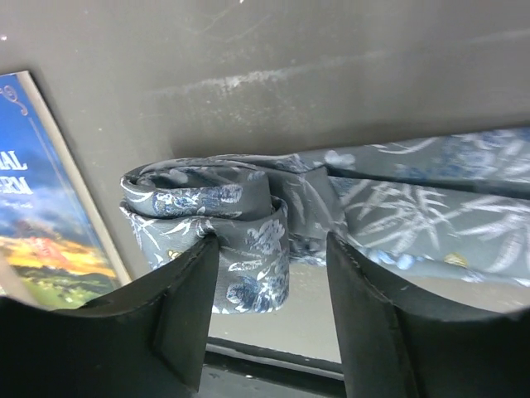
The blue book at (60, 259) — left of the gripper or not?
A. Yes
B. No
A

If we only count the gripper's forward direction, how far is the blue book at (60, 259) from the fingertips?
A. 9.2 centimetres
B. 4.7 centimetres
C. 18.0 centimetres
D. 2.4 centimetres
B

